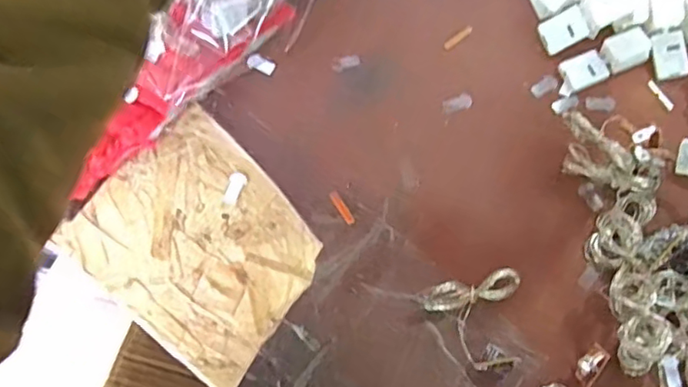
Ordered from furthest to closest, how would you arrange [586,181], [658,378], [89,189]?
[89,189], [586,181], [658,378]

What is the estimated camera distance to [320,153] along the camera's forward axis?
339 mm

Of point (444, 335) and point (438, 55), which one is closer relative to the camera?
point (444, 335)

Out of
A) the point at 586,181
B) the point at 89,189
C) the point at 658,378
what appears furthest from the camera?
the point at 89,189

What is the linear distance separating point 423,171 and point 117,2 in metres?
0.167

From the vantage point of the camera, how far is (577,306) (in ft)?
0.937

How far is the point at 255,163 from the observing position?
1.125 ft

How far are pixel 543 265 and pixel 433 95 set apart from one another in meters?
0.122

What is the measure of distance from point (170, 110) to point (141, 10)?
97 millimetres

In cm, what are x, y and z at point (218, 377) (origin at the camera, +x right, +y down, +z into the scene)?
(-6.3, 9.4, 29.6)

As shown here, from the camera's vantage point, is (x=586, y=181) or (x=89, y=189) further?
(x=89, y=189)

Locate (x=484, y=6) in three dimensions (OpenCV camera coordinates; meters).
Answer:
(0.091, -0.119, 0.366)

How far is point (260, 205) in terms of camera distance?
332 millimetres

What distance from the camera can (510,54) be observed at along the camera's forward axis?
1.151 feet

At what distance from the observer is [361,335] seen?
0.972 ft

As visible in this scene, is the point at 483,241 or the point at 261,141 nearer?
the point at 483,241

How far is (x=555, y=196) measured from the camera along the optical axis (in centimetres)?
31.1

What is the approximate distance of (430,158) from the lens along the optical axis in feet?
1.086

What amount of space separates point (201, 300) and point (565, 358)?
0.195 metres

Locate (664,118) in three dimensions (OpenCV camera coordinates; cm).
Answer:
(19.2, -4.6, 32.2)

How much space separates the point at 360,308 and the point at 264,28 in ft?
0.599

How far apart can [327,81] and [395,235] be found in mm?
108

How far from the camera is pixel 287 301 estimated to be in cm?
30.8
